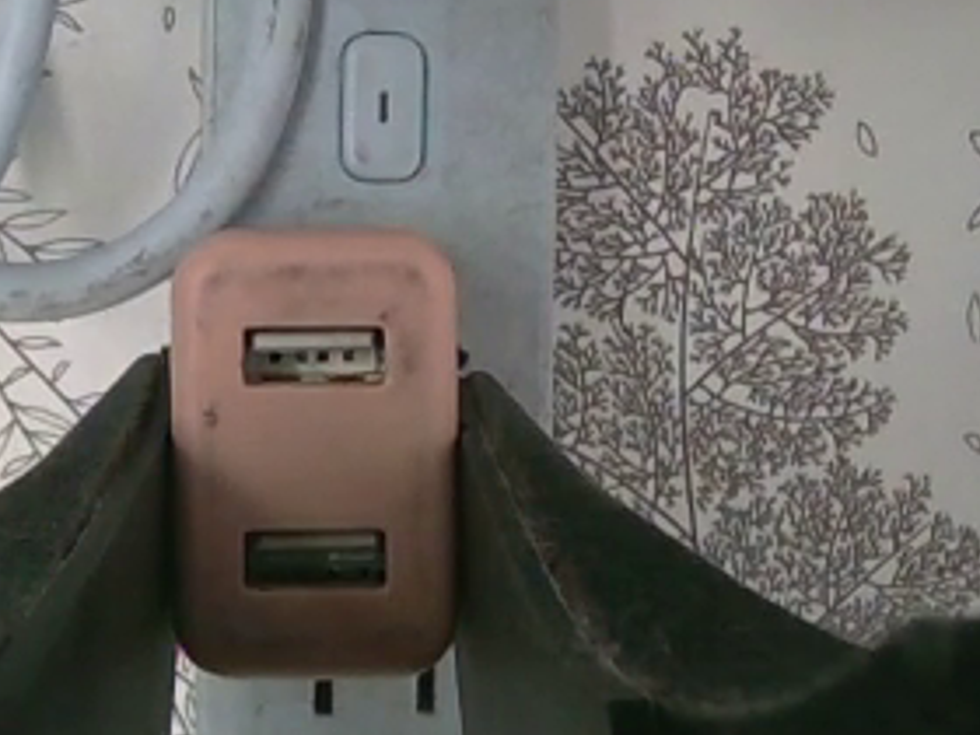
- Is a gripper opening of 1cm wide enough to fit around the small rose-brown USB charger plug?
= no
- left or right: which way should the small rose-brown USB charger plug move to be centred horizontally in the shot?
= right
